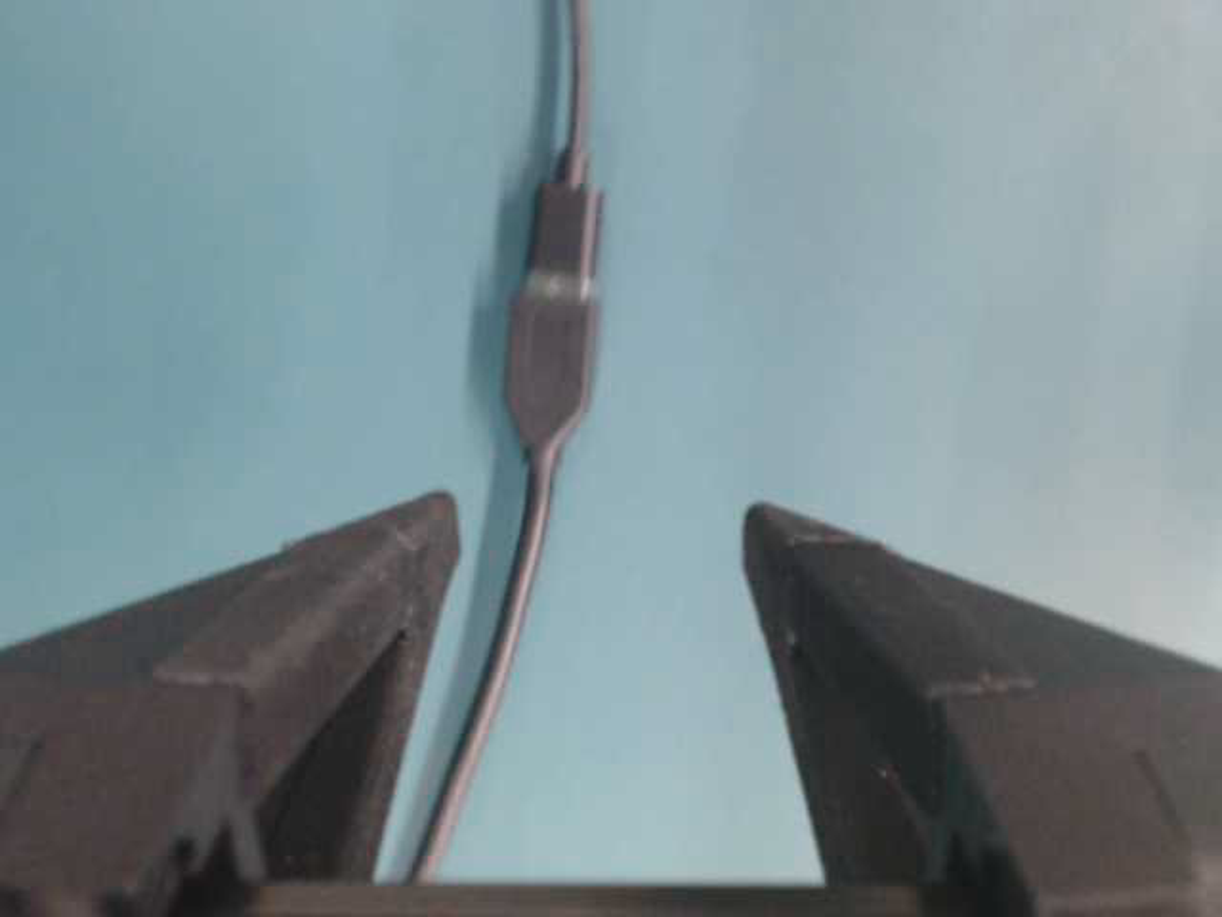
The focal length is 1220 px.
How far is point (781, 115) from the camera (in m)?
0.25
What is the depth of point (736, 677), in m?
0.28
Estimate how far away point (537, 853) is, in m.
0.28
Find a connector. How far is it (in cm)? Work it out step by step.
Pixel: (554, 325)
Opposite edges: (541, 449), (567, 187)
Size in the image = √((567 - 541)² + (449 - 187)²) = 263 px
Real size ≈ 5.4 cm
Distance from the camera = focal length · real size / size in the image = 1220 · 5.4 / 263 = 25.0 cm
